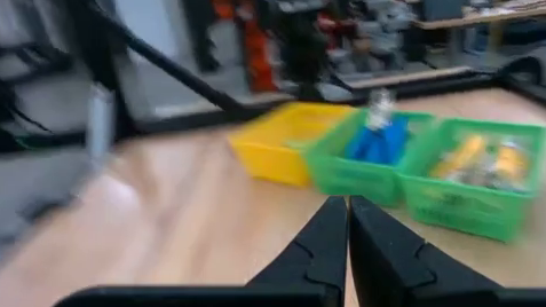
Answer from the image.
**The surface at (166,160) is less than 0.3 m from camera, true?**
No

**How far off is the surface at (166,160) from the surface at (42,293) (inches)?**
10.8 in

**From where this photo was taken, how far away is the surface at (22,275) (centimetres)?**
39.9 cm

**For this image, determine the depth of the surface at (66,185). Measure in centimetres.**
58.7 cm

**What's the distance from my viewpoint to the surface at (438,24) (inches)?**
80.2 in

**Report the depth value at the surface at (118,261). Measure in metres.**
0.387 m

